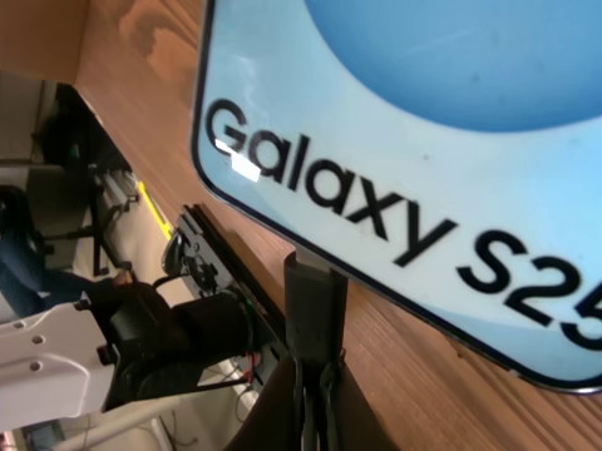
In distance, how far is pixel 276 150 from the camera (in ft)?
0.197

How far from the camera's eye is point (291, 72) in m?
0.055

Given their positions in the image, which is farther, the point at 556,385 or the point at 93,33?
the point at 93,33

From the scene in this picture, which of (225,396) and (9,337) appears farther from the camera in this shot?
(225,396)

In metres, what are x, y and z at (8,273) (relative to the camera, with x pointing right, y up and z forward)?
(-1.493, -0.246, 2.106)

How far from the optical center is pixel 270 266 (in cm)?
40.4

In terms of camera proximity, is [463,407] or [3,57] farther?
[3,57]

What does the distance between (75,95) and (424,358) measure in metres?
2.136

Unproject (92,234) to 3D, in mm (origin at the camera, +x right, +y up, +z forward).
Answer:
(-1258, -56, 2485)

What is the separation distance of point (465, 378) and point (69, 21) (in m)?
0.705

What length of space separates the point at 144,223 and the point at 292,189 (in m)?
2.282

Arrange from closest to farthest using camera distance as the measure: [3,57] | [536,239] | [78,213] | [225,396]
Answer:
[536,239] → [3,57] → [225,396] → [78,213]

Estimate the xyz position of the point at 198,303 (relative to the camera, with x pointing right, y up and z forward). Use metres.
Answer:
(-0.093, -0.072, 0.377)

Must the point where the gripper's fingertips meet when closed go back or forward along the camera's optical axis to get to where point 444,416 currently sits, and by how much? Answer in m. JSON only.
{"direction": "forward", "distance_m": 0.197}

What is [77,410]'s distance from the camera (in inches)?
10.66

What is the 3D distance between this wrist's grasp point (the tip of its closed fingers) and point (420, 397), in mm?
245

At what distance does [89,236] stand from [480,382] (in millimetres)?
2618

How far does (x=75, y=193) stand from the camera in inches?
92.83

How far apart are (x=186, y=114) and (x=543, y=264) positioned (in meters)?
0.476

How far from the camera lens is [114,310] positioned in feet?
1.021

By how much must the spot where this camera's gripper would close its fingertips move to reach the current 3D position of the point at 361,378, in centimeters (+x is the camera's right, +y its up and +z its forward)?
(4.8, -9.4, 24.4)

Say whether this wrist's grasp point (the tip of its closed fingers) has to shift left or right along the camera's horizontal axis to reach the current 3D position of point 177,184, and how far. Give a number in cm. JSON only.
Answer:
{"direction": "left", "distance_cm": 15.3}

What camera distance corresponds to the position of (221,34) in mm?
59

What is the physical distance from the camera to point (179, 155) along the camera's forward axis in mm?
490

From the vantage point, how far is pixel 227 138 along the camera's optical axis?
6.4cm

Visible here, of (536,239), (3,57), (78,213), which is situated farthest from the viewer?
(78,213)

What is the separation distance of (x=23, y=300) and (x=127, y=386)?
2265 mm
